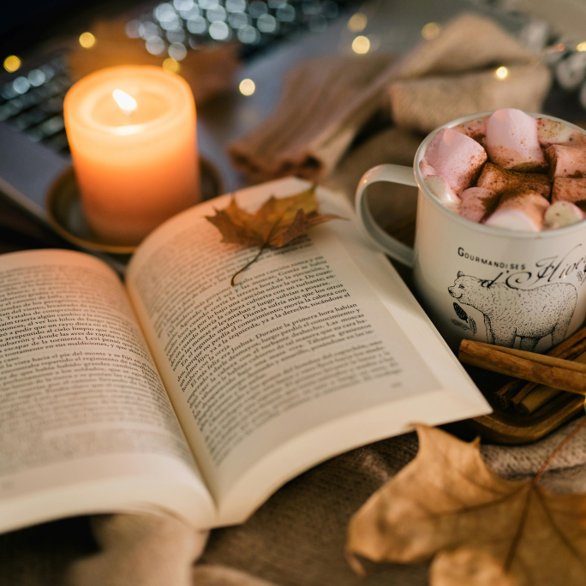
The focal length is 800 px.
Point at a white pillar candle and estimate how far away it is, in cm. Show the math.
Pixel: (133, 148)
Endpoints: (128, 66), (136, 243)
Size in pixels = √((136 − 128)² + (243 − 66)²) = 177 px
Physical size ≈ 9.4 cm
Depth = focal length × physical size ÷ size in pixels = 800 × 9.4 ÷ 177 = 42.5 cm
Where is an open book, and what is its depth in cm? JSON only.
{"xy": [150, 376], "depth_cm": 35.4}
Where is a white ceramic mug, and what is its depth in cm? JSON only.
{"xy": [494, 265], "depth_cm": 32.1}
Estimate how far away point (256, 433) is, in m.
0.31
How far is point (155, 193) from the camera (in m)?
0.43
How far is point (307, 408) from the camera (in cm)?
31.2
